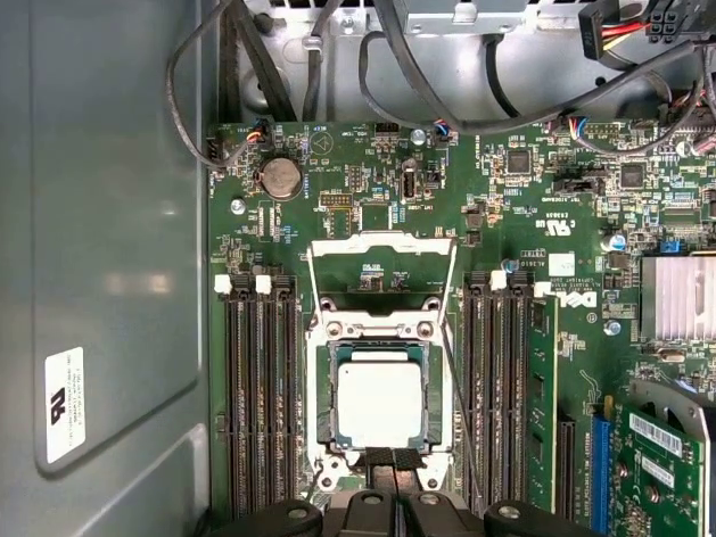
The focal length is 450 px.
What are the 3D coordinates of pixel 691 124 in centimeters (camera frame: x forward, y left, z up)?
(22.5, -16.8, 7.2)

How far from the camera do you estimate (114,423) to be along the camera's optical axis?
6.10 inches

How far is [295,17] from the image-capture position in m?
0.248

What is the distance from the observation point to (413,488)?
11.9 cm

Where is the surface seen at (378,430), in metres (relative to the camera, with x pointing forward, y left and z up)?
(0.228, -0.010, -0.083)

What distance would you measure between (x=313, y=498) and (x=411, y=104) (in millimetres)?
220

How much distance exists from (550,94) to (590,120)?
27 mm

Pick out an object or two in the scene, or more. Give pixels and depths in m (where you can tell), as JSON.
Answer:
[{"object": "green circuit board", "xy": [368, 166], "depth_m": 0.236}, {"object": "cpu cover", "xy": [379, 239]}]

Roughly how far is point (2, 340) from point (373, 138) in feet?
0.592

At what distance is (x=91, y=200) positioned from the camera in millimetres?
144

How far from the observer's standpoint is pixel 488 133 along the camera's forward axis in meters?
0.226

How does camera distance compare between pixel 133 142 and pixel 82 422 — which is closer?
pixel 82 422

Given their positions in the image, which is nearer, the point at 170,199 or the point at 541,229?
the point at 170,199

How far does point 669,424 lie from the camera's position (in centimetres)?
18.0

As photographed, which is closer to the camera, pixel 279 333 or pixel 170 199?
pixel 170 199

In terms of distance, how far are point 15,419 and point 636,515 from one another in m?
0.240

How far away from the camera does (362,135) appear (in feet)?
0.773

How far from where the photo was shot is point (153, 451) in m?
0.182
